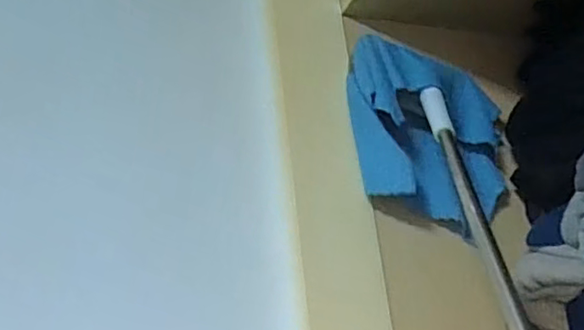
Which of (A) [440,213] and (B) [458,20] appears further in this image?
(B) [458,20]

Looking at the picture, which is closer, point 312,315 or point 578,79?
point 312,315

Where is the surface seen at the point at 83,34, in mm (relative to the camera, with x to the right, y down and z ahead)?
(-259, -162, 755)

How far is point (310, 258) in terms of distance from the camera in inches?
25.57

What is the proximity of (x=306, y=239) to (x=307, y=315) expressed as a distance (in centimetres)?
8.0

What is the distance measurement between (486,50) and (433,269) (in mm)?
422

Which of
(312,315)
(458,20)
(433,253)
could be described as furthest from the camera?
(458,20)

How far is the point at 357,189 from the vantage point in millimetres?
704

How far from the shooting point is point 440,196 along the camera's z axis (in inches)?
28.50

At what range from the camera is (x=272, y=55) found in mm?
753

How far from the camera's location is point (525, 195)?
778mm

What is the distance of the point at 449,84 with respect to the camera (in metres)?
0.788

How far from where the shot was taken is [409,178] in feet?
2.244

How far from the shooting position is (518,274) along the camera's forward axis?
68.9cm

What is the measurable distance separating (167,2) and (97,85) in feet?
0.610

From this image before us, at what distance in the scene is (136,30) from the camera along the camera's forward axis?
793 millimetres

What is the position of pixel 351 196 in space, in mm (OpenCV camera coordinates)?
(69, 37, 698)

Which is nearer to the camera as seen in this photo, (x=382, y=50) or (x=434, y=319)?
(x=434, y=319)

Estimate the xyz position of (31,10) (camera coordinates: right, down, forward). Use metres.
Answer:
(-0.321, -0.190, 0.749)

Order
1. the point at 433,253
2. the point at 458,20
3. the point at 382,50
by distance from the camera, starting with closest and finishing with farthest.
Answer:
the point at 433,253, the point at 382,50, the point at 458,20

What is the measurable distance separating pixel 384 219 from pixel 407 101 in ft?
0.471

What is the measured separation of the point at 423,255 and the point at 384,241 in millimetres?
49

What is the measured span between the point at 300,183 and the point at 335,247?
0.082 m
